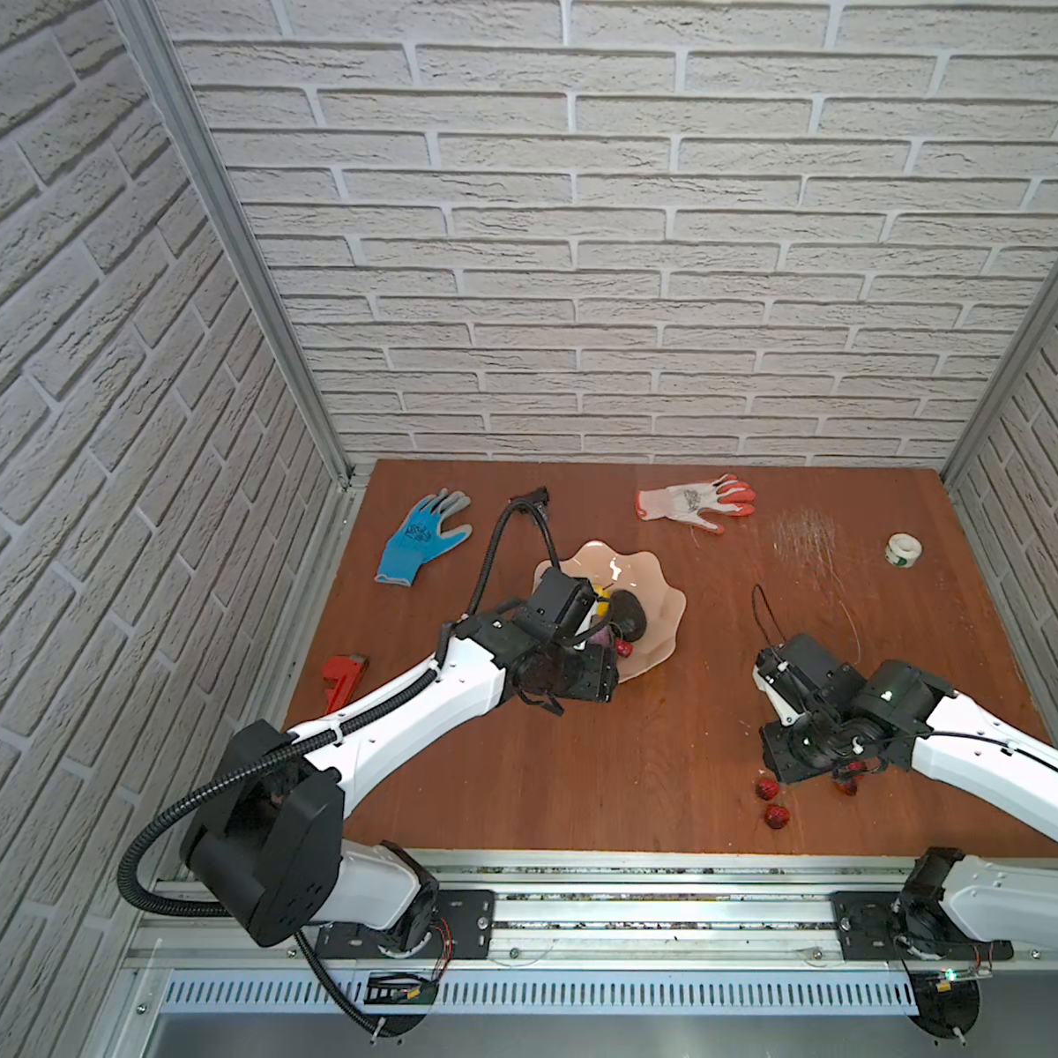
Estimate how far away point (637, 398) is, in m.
1.159
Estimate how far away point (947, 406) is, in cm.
117.3
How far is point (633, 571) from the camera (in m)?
1.034
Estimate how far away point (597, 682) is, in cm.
75.1
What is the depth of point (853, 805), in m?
0.854
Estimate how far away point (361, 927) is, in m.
0.603
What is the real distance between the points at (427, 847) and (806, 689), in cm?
53.0
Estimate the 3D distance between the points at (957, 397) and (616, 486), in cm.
64.3
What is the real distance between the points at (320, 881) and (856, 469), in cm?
115.0
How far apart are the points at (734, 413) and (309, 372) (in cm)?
75.9
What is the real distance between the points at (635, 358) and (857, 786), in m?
0.746
